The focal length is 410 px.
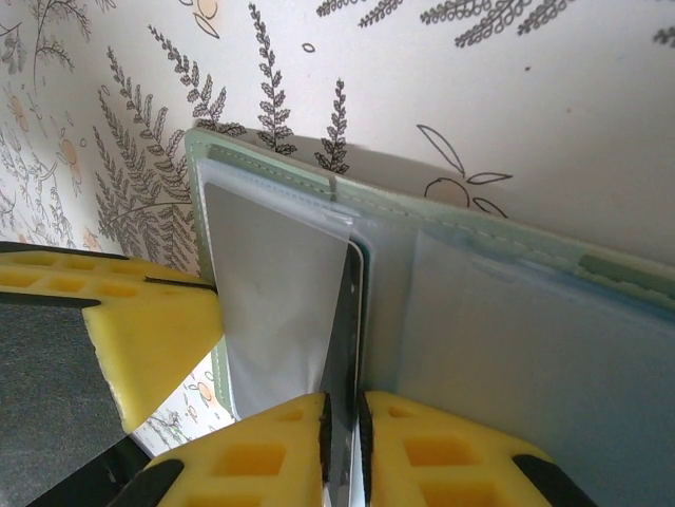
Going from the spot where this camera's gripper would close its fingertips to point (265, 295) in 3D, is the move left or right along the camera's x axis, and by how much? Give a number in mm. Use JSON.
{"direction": "left", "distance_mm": 21}

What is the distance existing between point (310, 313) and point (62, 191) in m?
0.179

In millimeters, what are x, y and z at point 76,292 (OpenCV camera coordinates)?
(-69, 10, 106)

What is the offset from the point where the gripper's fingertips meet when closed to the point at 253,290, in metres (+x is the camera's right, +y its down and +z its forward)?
(-0.025, -0.025, 0.019)

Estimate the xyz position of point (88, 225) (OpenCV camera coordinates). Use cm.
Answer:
(-12.3, -1.4, 20.0)

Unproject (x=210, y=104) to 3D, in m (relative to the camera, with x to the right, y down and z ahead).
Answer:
(-0.034, -0.039, 0.107)

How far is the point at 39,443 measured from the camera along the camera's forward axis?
3.84 inches

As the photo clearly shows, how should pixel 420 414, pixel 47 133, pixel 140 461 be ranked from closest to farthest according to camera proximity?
pixel 420 414 → pixel 47 133 → pixel 140 461

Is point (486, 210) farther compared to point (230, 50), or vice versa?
point (230, 50)

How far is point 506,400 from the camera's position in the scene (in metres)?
0.071

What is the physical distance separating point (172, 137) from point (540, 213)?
10.6cm

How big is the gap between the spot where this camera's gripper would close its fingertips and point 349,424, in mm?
11

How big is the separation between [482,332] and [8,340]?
0.327ft

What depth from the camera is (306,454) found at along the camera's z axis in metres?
0.064

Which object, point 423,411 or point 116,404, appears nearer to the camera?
point 423,411

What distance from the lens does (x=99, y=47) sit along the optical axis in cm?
13.4

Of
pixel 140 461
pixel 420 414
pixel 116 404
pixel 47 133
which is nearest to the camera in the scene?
pixel 420 414

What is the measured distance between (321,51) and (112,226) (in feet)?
0.462

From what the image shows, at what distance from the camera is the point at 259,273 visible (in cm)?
10.8

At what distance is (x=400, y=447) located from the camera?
0.066 m

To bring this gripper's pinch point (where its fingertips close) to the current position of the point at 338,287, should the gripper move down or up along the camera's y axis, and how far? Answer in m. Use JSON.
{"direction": "up", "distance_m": 0.028}

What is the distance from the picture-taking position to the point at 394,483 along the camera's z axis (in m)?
0.057

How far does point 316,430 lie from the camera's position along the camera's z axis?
0.072m

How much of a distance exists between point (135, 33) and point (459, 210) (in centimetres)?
10.9

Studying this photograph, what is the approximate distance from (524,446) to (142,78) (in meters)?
0.136

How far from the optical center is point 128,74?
129 millimetres

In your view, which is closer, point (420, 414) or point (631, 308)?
point (631, 308)
